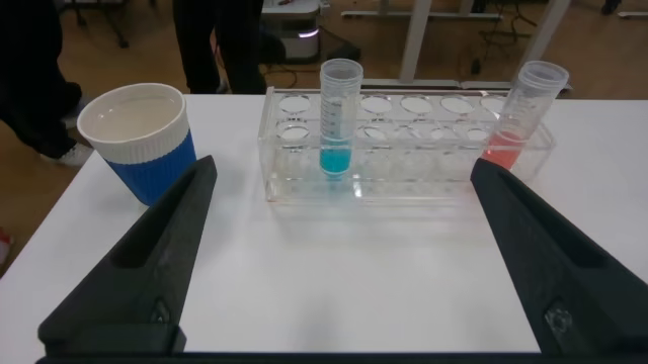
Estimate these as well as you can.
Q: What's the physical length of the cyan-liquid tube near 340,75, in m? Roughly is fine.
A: Around 0.10 meters
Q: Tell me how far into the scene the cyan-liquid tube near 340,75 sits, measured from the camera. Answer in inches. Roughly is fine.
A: Around 9 inches
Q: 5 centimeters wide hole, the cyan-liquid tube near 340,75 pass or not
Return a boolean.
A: True
